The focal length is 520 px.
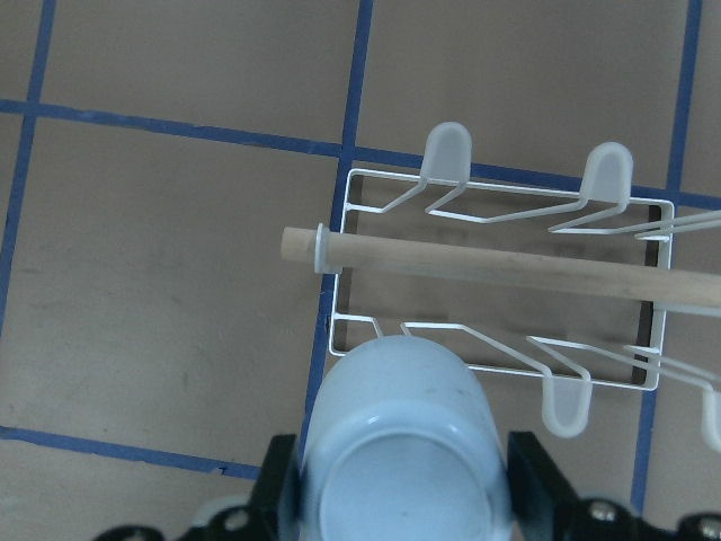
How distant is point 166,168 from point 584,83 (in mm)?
306

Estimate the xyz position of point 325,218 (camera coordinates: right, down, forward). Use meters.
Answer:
(-0.027, -0.038, 0.376)

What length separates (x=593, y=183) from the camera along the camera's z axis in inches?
8.52

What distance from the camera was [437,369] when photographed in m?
0.159

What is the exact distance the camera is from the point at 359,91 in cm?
37.7

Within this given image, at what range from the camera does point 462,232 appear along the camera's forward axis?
37.3 cm

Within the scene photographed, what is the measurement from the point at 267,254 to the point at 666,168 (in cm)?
29.0

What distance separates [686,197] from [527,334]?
0.148 meters

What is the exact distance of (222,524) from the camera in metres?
0.110

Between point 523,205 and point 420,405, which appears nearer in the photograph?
point 420,405

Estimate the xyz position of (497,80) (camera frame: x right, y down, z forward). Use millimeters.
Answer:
(96, -136, 375)

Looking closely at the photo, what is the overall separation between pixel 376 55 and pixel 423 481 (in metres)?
0.322

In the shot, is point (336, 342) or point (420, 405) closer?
point (420, 405)

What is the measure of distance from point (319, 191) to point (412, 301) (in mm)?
104

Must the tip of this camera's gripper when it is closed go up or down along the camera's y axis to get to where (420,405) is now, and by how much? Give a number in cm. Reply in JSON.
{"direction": "up", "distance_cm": 2.3}

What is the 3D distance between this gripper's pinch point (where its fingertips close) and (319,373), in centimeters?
21.8

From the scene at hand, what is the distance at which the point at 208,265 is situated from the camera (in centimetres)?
37.8

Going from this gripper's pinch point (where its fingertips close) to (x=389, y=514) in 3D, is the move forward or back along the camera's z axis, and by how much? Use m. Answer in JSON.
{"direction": "back", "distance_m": 0.027}

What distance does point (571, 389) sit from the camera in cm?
22.0

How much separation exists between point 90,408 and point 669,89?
0.474 m

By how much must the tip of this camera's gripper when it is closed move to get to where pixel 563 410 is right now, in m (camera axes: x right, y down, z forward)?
(0.072, 0.001, 0.059)

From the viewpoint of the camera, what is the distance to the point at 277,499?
0.378 feet

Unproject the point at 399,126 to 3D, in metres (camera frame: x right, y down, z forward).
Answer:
(0.026, -0.103, 0.376)

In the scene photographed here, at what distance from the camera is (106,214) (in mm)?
381
